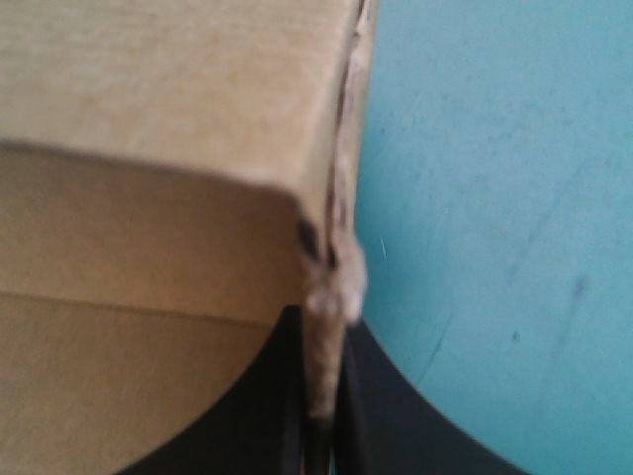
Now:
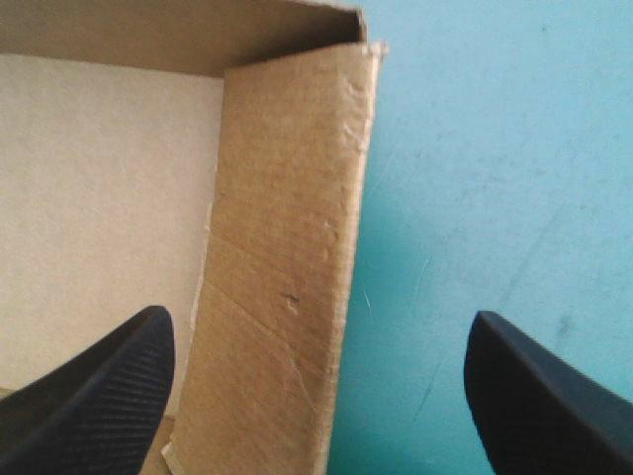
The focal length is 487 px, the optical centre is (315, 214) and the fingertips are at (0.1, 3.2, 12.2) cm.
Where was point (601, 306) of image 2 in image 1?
[618, 267]
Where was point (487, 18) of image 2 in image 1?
out of view
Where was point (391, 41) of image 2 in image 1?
out of view
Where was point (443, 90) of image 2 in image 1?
[476, 27]
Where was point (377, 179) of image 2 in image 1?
[401, 119]
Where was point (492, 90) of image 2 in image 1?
[526, 30]
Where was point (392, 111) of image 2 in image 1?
[422, 46]
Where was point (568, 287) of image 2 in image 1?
[586, 246]
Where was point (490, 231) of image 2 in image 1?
[512, 181]
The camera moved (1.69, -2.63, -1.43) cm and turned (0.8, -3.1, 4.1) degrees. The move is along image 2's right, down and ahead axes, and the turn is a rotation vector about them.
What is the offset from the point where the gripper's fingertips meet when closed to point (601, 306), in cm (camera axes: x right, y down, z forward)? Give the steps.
Match in image 1: (618, 267)
Lens distortion: small
With the camera's turn undone = (618, 267) rotated by (-0.8, 3.1, -4.1) degrees = (660, 252)
Parallax in x = 660 − 601 = 59 px
Pixels from centre = 660 − 315 = 345 px
Depth = (focal length × move right − pixels from centre × move ahead) ÷ parallax = (487 × 1.69 − 345 × (-1.43)) ÷ 59 = (823.03 − (-493.35)) ÷ 59 = 1316.38 ÷ 59 = 22.3 cm
Right of the camera ≈ 12.9 cm
Down from the camera ≈ 4.2 cm
From the fingertips = (right, down, depth) − fingertips = (12.9, 4.2, 22.3) − (0.1, 3.2, 12.2) = (12.8, 1.0, 10.1) cm
Between the fingers? no
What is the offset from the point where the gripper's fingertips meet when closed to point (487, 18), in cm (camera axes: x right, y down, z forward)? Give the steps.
Match in image 1: out of view, so can't triangulate
Depth ≈ 22.5 cm
Right of the camera ≈ 7.8 cm
Down from the camera ≈ -9.0 cm
From the fingertips = (right, down, depth) − fingertips = (7.8, -9.0, 22.5) − (0.1, 3.2, 12.2) = (7.7, -12.2, 10.3) cm
Between the fingers? no
